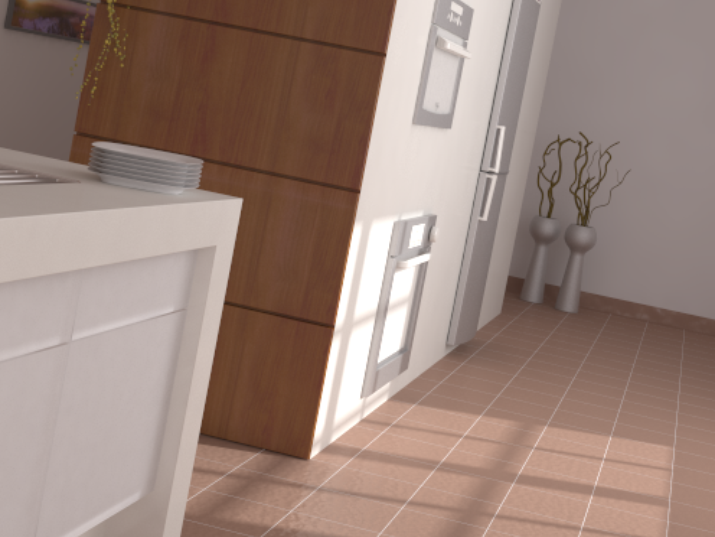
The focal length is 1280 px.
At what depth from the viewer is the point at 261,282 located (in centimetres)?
380

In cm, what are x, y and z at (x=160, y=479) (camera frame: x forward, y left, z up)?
(287, 42, -45)

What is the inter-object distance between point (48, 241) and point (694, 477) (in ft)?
9.66

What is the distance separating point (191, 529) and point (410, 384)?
2045 millimetres

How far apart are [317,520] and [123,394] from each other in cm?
90

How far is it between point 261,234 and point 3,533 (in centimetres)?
167

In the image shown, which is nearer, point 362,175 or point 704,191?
point 362,175

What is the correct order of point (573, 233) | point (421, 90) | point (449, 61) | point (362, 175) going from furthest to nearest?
1. point (573, 233)
2. point (449, 61)
3. point (421, 90)
4. point (362, 175)

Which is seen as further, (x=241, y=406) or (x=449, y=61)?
(x=449, y=61)

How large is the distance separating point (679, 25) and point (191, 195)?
5.90 metres

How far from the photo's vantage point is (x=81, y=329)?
2.34m

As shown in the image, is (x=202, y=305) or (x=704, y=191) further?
(x=704, y=191)

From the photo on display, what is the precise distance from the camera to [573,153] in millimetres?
8185

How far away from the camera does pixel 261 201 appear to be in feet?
12.4

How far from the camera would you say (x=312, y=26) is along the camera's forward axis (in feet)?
12.1

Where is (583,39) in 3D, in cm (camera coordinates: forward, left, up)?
(811, -146, 148)

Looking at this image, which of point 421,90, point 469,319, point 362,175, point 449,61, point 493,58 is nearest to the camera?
point 362,175

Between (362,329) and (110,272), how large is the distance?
1790 mm

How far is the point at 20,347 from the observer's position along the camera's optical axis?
84.6 inches

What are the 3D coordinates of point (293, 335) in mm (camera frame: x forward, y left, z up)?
(3790, 184, -193)

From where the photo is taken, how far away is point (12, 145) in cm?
726

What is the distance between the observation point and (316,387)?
3.79 metres

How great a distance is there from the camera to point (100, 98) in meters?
3.89
